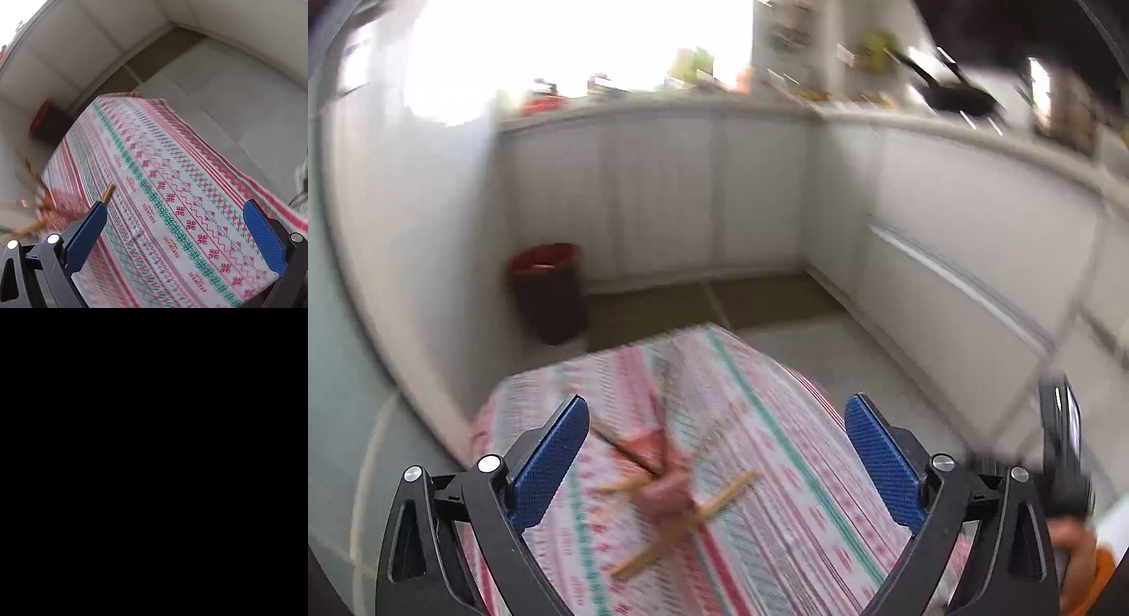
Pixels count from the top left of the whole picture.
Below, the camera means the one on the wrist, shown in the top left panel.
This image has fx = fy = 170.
How far into the scene is the striped patterned tablecloth at x=178, y=194, counting from the camera in meters? Reply in plain English. -> Roughly 0.263 m.
Is the point at x=109, y=64 nearer the camera than the point at x=245, y=261, or is it the reverse? Reply in plain English. -> The point at x=245, y=261, by the look of it.
The point at x=207, y=189 vs the point at x=84, y=94, which is nearer the lens? Reply in plain English. -> The point at x=207, y=189 is in front.
Compute the depth of the point at x=93, y=134 in camera coordinates. I need it in meters. Reply in plain English. -> Looks like 0.458 m.
